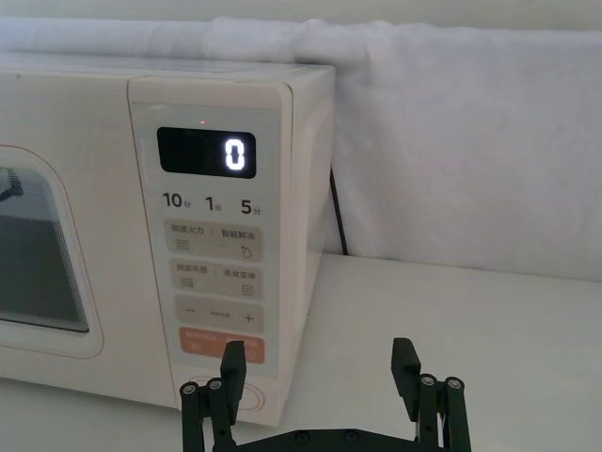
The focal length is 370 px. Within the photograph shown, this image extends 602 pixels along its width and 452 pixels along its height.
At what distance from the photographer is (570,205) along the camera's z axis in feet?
1.468

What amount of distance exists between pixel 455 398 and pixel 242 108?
6.12 inches

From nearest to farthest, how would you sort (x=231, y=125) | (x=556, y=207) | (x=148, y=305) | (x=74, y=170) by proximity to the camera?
(x=231, y=125) < (x=74, y=170) < (x=148, y=305) < (x=556, y=207)

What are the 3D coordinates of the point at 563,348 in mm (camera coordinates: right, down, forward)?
(272, 124, 379)

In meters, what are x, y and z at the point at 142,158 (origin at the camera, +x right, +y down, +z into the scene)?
(-0.084, -0.037, 0.197)

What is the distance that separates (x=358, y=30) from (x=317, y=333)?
334 mm

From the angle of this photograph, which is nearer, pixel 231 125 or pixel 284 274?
pixel 231 125

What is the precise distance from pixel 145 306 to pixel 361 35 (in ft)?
1.167

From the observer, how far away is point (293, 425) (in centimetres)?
29.5

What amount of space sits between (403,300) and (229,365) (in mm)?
327

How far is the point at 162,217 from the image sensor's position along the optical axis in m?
0.211

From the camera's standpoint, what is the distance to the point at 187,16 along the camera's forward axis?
46.6 centimetres

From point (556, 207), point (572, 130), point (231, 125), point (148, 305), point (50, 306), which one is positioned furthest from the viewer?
point (556, 207)

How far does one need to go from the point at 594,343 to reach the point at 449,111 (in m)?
0.293

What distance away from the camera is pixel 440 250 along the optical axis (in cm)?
50.5

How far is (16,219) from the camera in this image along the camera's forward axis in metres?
0.233

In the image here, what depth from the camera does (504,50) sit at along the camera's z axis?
0.393 metres

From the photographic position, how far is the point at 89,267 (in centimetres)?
23.6

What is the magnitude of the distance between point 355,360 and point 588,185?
0.346 metres

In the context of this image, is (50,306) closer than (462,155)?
Yes

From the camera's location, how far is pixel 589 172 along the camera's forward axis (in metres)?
0.427

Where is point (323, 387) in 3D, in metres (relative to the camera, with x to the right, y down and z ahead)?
(0.020, 0.141, 0.327)
